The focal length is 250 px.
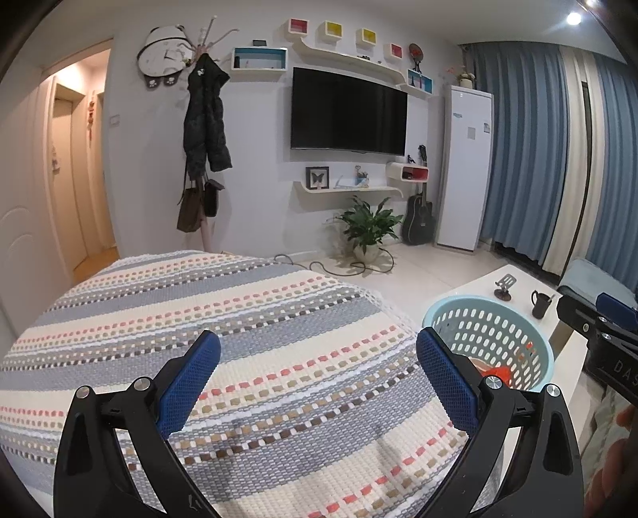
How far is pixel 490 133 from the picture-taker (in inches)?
65.13

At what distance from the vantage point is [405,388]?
0.18m

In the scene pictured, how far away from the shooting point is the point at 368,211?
1838mm

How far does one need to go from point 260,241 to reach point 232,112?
95.7 cm

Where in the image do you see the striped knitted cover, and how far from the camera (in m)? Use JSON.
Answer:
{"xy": [239, 318], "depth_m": 0.256}

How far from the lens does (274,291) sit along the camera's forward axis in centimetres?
30.8

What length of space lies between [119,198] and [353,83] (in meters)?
1.87

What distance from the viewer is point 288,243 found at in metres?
1.89

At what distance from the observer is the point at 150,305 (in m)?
0.25

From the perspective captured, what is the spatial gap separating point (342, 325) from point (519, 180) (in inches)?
102.19

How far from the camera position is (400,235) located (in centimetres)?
239.2

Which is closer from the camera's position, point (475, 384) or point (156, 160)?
point (475, 384)

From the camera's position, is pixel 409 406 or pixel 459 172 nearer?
pixel 409 406

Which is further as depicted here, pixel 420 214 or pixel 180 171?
pixel 420 214

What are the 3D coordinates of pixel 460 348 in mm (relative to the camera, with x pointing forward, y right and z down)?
(459, 318, 191)

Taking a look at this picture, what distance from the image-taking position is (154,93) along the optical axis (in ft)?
3.29

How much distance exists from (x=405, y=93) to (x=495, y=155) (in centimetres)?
115.2

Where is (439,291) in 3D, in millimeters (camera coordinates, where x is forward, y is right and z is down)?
(1618, 875, 200)
